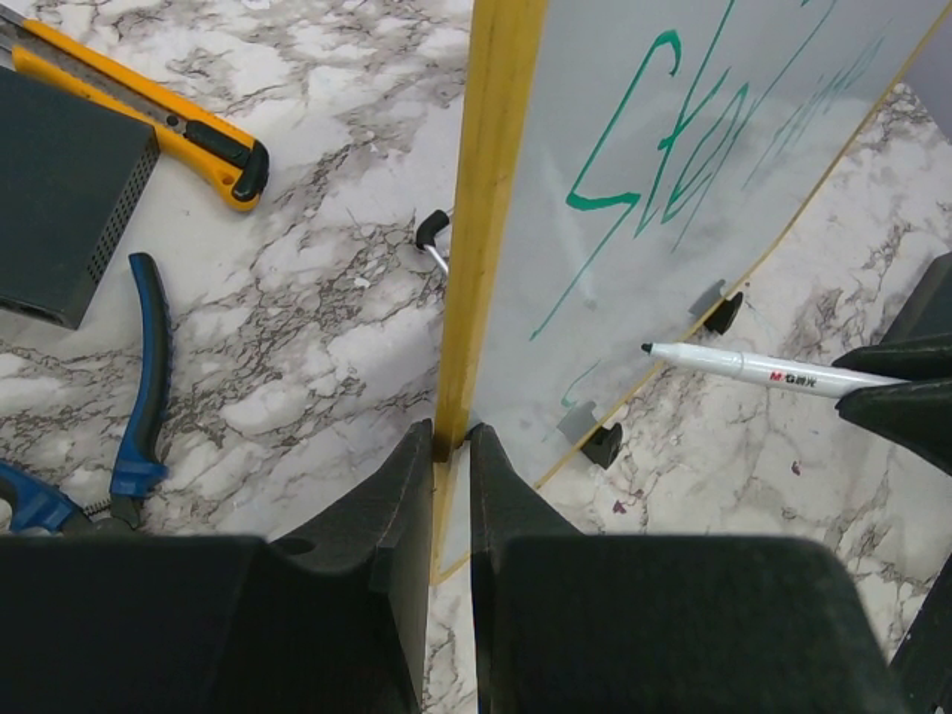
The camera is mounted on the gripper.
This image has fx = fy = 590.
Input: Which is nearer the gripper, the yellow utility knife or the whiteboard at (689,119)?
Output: the whiteboard
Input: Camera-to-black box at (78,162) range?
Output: ~25.7 cm
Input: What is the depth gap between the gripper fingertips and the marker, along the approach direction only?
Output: ~3.4 cm
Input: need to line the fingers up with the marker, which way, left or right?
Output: right
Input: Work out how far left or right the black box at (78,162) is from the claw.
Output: left 17.3 cm
